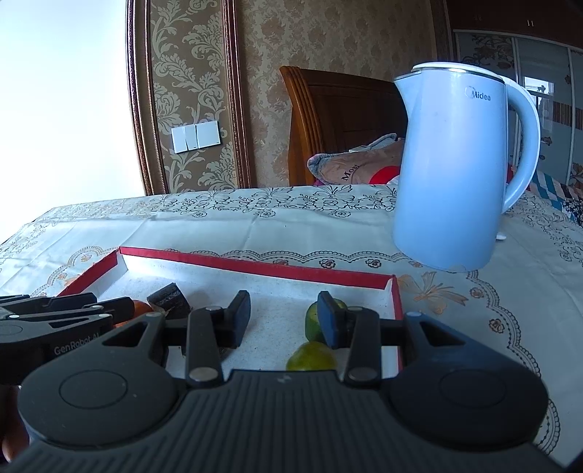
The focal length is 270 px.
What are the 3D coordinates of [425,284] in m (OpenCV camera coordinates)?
(0.149, 0.057, 0.253)

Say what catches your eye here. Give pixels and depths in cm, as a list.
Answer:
- light blue electric kettle [456, 167]: 24.0 cm
- red-rimmed shallow tray [255, 266]: 25.7 cm

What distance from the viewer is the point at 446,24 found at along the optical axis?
1935 mm

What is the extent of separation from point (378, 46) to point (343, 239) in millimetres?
1692

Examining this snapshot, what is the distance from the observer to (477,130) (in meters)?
0.213

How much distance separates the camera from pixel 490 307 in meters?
0.204

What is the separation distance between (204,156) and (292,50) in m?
0.658

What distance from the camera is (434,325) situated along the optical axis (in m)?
0.075

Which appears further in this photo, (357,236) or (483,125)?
(357,236)

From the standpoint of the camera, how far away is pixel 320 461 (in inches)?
1.28

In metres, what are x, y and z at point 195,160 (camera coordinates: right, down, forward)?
(-0.312, -0.249, 0.912)

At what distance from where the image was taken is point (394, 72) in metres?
1.567

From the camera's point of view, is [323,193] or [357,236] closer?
[357,236]

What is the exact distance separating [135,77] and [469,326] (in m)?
0.984

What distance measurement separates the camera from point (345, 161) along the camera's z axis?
1025mm

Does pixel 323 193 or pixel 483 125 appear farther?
pixel 323 193

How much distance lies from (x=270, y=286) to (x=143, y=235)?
26.7 cm

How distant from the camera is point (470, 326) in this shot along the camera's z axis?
0.625ft
